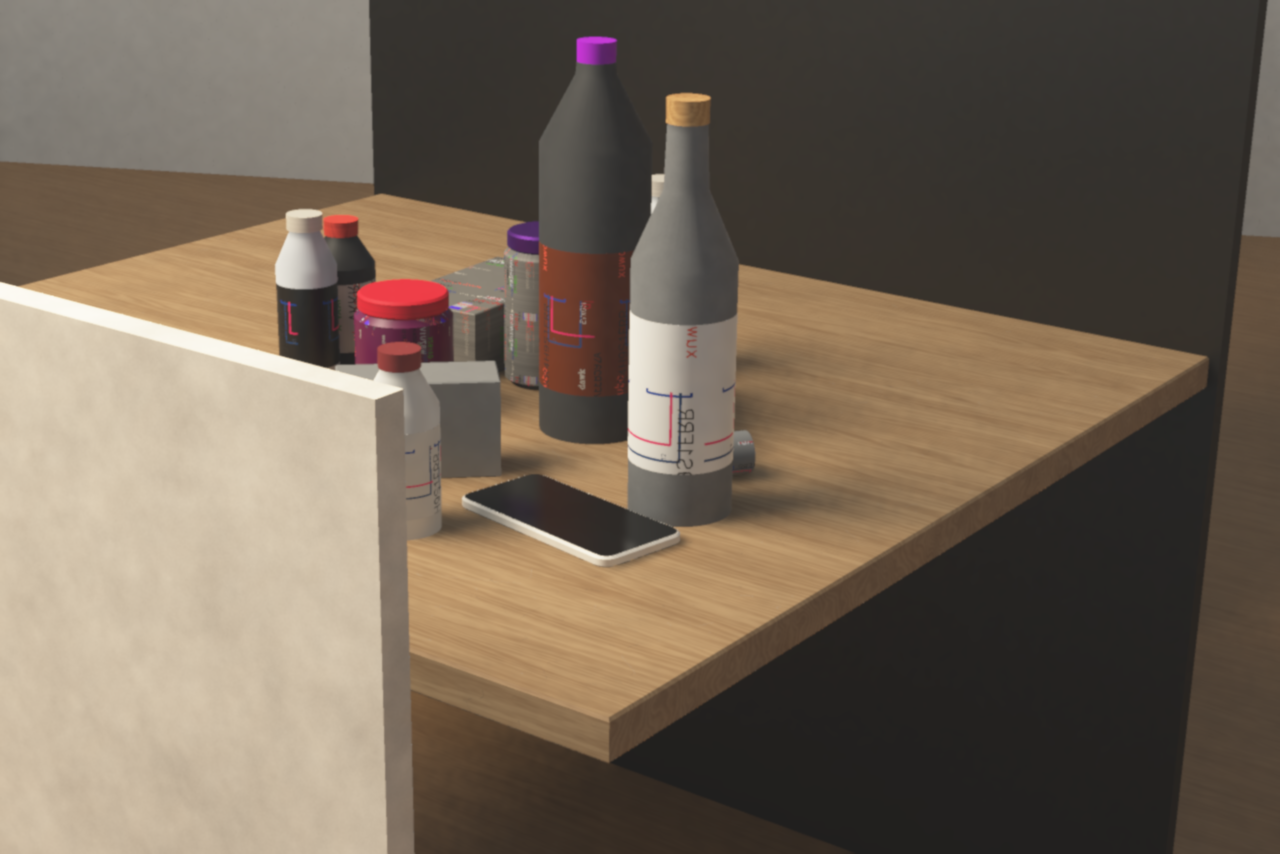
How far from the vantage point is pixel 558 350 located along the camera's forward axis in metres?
1.664

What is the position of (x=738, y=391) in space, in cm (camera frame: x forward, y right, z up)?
(181.2, 8.4, 3.0)

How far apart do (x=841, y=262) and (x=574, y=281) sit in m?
0.557

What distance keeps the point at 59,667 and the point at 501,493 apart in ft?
1.401

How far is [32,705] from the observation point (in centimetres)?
122.8

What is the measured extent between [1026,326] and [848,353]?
20.0cm

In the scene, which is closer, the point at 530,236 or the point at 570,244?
the point at 570,244

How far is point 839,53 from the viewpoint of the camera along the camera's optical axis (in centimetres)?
207.2

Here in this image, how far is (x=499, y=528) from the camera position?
59.50 inches

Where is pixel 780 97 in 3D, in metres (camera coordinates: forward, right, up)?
(2.125, 0.140, 0.329)

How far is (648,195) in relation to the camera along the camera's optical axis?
1644mm

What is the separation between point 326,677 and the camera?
1067 mm

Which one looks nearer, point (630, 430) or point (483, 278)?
point (630, 430)

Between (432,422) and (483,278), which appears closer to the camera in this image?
(432,422)

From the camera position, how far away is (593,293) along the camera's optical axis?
1639 mm

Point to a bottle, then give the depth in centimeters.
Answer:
(589,249), 162.8 centimeters

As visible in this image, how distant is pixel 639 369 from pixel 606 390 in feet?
0.568

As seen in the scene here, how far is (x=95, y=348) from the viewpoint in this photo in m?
1.109
